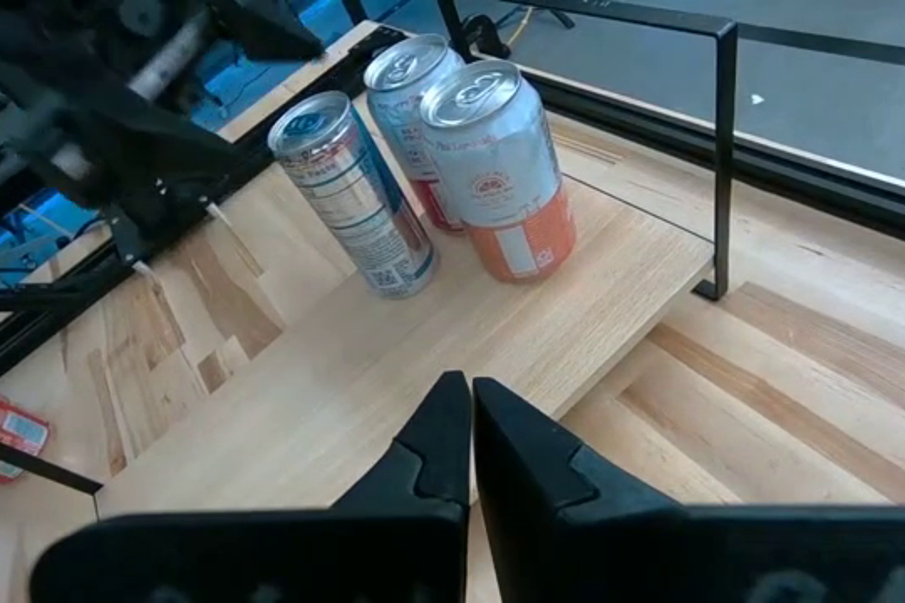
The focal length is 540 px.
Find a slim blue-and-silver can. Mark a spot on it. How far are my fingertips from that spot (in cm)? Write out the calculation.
Where the fingertips would meet: at (483, 394), depth ≈ 10.9 cm
Slim blue-and-silver can: at (354, 195), depth ≈ 32.1 cm
Ahead = object depth − fingertip depth = 32.1 − 10.9 = 21.2 cm
Right of the fingertips ≈ -5.6 cm
Down from the fingertips ≈ -8.2 cm
Distance = √(ahead² + right² + down²) = √(21.2² + (-5.6)² + (-8.2)²) = 23.4 cm
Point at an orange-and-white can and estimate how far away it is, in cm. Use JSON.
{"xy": [501, 168], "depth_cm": 27.3}
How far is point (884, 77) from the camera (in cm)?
149.6
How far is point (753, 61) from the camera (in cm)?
173.8
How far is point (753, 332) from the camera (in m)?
0.32
